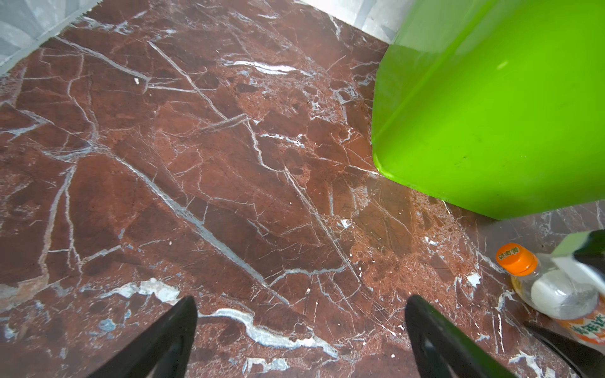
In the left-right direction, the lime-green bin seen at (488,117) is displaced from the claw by 15.5 centimetres right.
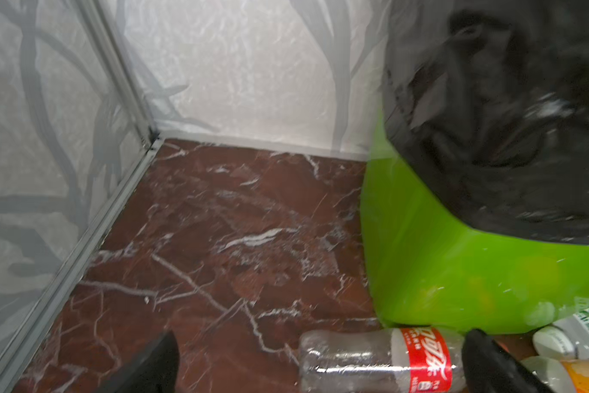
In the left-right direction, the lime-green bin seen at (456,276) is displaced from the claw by 12.2 centimetres right.
